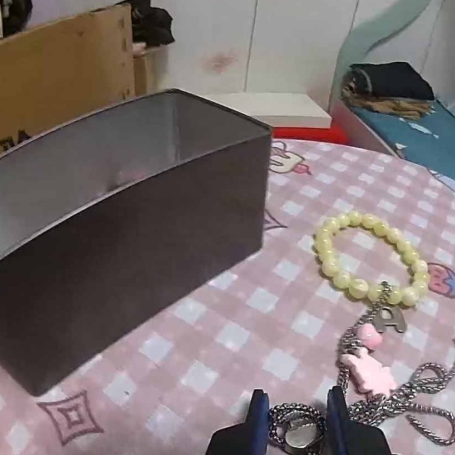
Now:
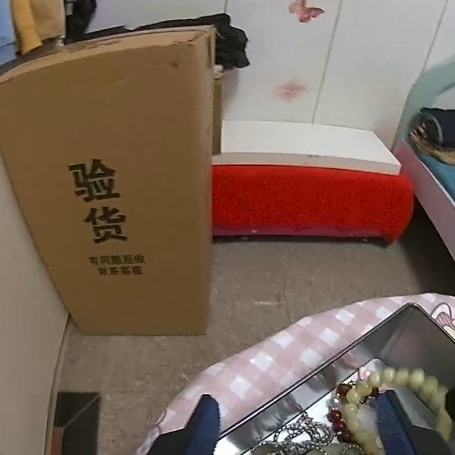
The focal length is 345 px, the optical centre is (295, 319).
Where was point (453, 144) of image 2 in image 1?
[385, 93]
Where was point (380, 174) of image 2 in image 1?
[310, 129]
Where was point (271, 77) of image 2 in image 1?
[199, 52]
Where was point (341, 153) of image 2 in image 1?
[269, 112]
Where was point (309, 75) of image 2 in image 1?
[236, 46]
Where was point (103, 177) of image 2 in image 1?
hidden
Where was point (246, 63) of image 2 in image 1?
[171, 40]
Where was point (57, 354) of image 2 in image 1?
hidden
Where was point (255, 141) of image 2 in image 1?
hidden
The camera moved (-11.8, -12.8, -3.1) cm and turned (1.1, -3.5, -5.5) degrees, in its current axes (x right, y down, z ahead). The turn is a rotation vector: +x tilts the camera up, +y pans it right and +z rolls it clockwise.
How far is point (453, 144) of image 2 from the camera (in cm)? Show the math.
Match in image 1: (385, 93)
Lens distortion: too large to triangulate
Depth by eye ≈ 107.7 cm
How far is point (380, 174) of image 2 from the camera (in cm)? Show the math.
Match in image 1: (310, 129)
Lens distortion: too large to triangulate
Depth by eye ≈ 111.8 cm
